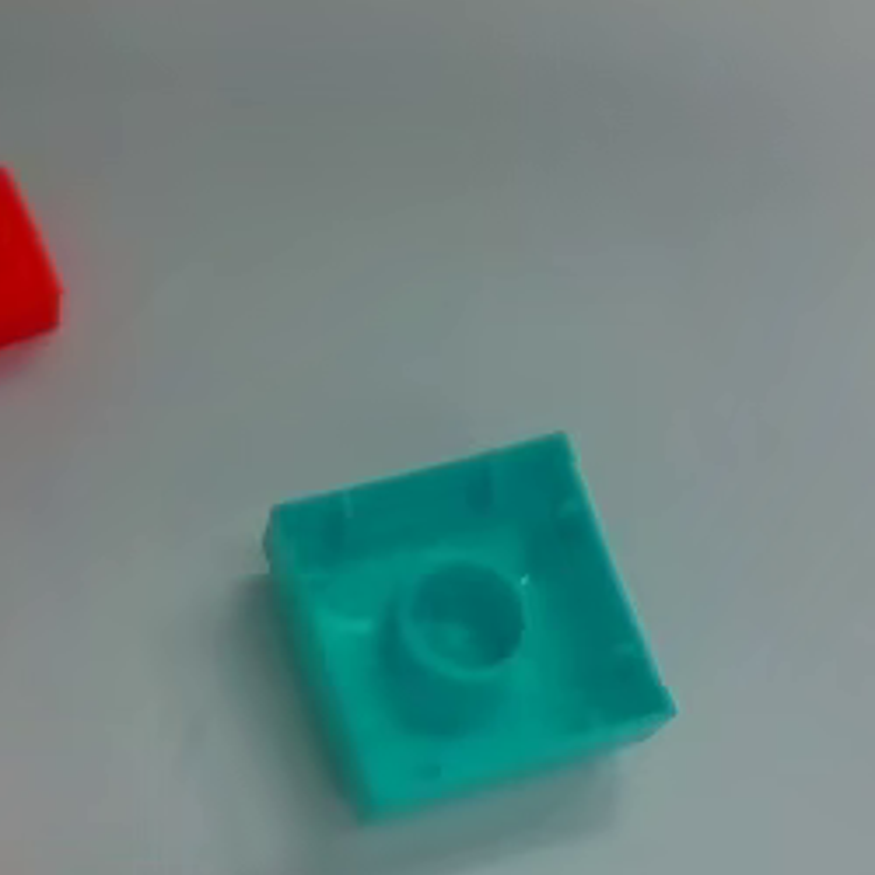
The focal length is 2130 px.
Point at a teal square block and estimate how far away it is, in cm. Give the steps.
Position in the image: (463, 628)
Edge pixels: (302, 671), (617, 575)
Apparent size = √((617 − 302)² + (671 − 575)²) = 329 px
Actual size ≈ 3.3 cm
Distance from the camera = focal length × actual size ÷ apparent size = 2130 × 3.3 ÷ 329 = 21.4 cm
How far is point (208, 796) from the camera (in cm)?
21.2
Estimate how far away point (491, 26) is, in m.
0.244
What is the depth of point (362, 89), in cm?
24.0
